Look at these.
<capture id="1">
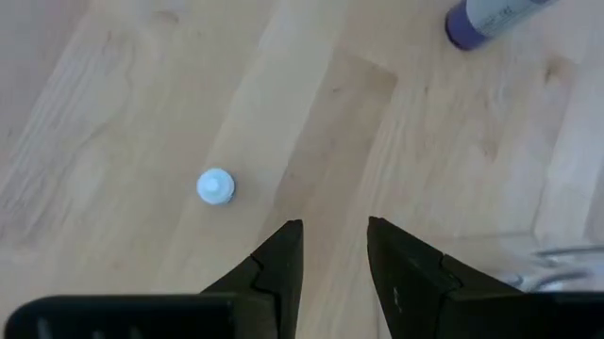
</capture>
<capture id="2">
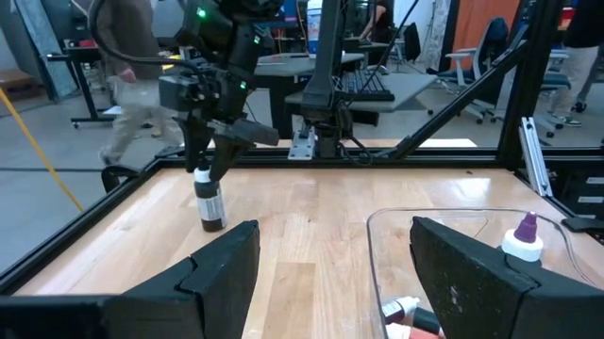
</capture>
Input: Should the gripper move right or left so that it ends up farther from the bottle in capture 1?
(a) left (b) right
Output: (a) left
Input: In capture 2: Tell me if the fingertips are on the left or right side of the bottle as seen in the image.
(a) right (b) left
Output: (a) right
